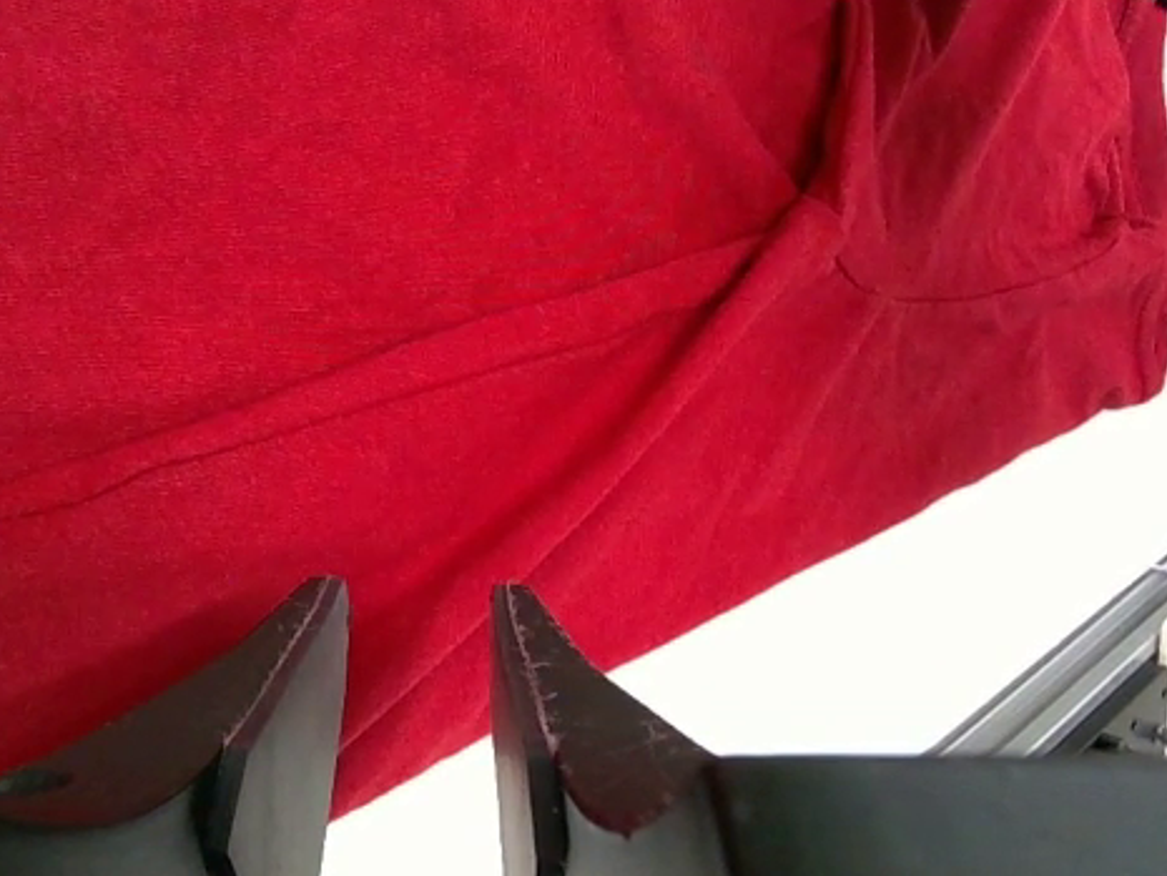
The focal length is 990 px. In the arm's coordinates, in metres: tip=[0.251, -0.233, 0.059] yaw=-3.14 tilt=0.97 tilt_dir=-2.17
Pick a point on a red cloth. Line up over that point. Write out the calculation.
Red cloth: at (159, 252)
Spot straight below the gripper: (272, 558)
Error right in the image ≈ -0.020 m
Error up in the image ≈ 0.055 m
Image right, in the arm's axes = (cos(yaw), sin(yaw)) = (cos(-3.14), sin(-3.14)) = (-1.000, -0.002)
Image up, in the arm's axes = (-sin(yaw), cos(yaw)) = (0.002, -1.000)
Move = error right × image right + error up × image up = -0.020 × (-1.000, -0.002) + 0.055 × (0.002, -1.000) = (0.020, -0.055) m
Goal = tip + move = (0.251, -0.233) + (0.020, -0.055) = (0.271, -0.288) m
Distance to move = √(0.020² + (-0.055)²) = 0.059 m
Already lined up (within 0.02 m)? 0.059 ≥ 0.02, so no
